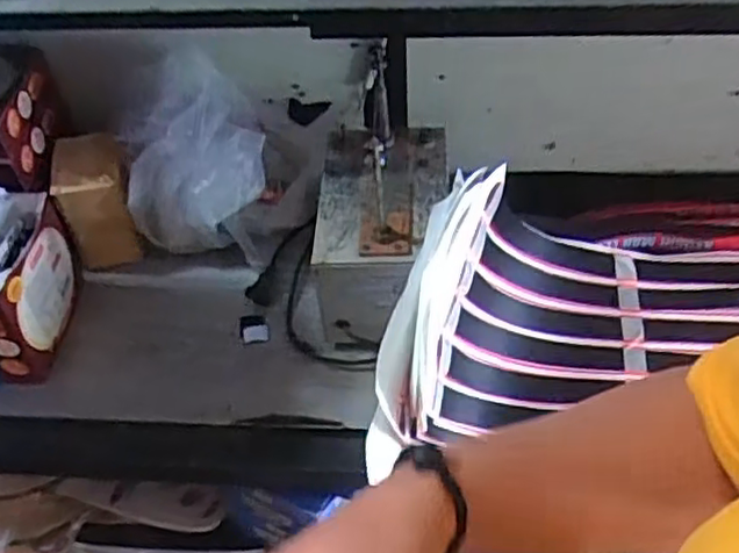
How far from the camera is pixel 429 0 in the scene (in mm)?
587

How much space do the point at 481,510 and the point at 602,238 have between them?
1.564 feet

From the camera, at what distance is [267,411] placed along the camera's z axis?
0.69m

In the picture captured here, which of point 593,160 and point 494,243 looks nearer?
point 494,243

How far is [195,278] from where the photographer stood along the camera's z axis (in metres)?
0.81

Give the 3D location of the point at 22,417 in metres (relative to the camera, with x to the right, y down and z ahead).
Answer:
(-0.317, 0.129, 0.708)

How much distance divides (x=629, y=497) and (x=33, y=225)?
60.0cm

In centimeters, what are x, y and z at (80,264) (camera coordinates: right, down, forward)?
(-29.8, -1.3, 79.9)

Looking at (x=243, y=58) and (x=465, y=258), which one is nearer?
(x=465, y=258)

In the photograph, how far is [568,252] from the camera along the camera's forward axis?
756 mm

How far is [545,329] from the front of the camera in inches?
27.55

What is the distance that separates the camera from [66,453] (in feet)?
2.27

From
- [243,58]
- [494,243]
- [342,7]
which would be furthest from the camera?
[243,58]

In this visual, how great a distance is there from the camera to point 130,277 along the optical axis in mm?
810

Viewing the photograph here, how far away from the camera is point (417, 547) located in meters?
0.30

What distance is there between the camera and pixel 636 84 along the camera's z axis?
756 millimetres

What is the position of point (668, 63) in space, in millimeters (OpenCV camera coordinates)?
(282, -201, 730)

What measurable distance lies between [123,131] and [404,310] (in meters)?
0.38

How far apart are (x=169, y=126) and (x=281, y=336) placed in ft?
0.77

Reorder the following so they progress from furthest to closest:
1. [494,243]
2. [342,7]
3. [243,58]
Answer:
[243,58] → [494,243] → [342,7]

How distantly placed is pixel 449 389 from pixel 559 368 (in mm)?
112

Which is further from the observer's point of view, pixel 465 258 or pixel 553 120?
pixel 553 120

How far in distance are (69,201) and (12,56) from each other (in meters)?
0.16
